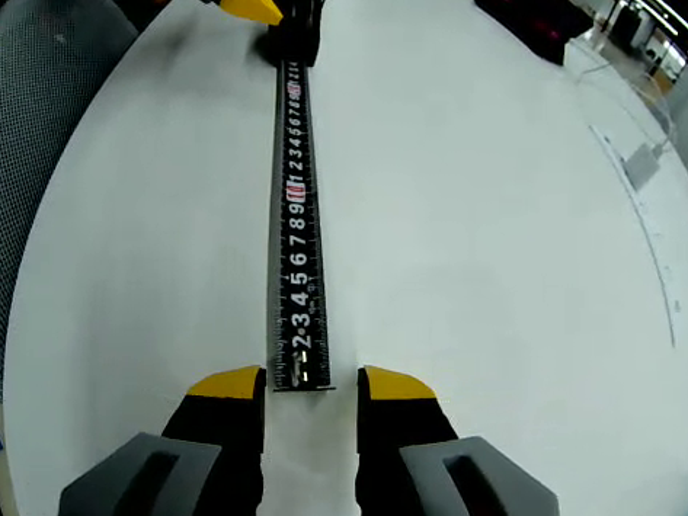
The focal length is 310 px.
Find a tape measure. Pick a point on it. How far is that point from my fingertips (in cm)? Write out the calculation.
Where the fingertips would meet: at (320, 356), depth ~ 12.5 cm
Tape measure: at (300, 361), depth ~ 12.4 cm
Ahead = object depth - fingertip depth = 12.4 - 12.5 = -0.1 cm
Right of the fingertips ~ -0.9 cm
Down from the fingertips ~ 0.2 cm
Straight-line distance = sqrt(ahead**2 + right**2 + down**2) = sqrt((-0.1)**2 + (-0.9)**2 + 0.2**2) = 0.9 cm
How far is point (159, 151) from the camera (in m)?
0.197
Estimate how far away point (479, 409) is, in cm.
12.2
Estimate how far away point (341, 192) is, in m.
0.185
